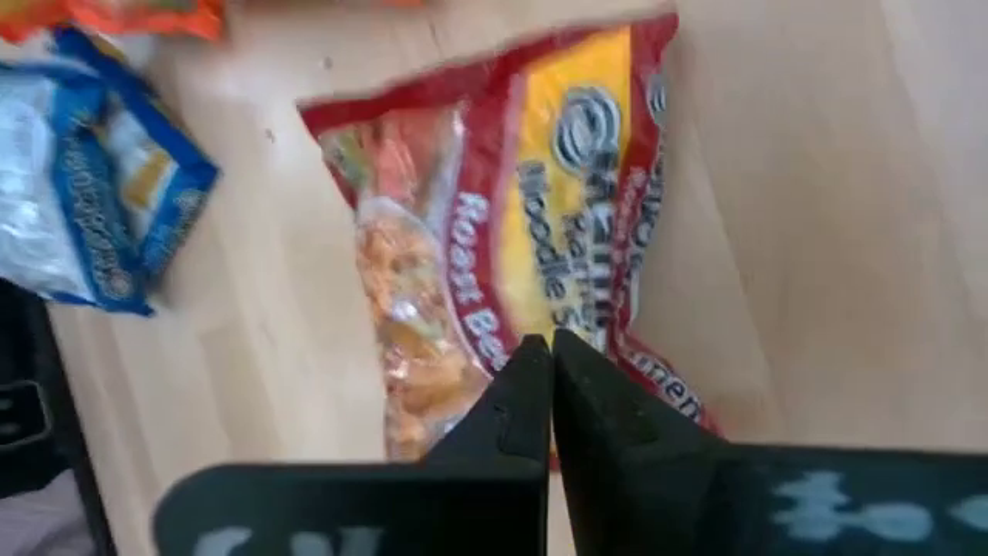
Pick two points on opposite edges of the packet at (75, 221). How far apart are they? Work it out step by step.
Real span ≈ 12.5 cm
Edges: (75, 71), (75, 303)
Apparent span = 303 − 71 = 232 px
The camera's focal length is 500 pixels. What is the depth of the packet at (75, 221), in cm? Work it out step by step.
Depth = focal length × real span / apparent span = 500 × 12.5 / 232 = 26.9 cm
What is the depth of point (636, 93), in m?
0.134
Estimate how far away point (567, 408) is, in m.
0.082
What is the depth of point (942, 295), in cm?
12.7
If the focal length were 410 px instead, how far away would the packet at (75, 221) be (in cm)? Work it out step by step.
Depth = focal length × real span / apparent span = 410 × 12.5 / 232 = 22.1 cm
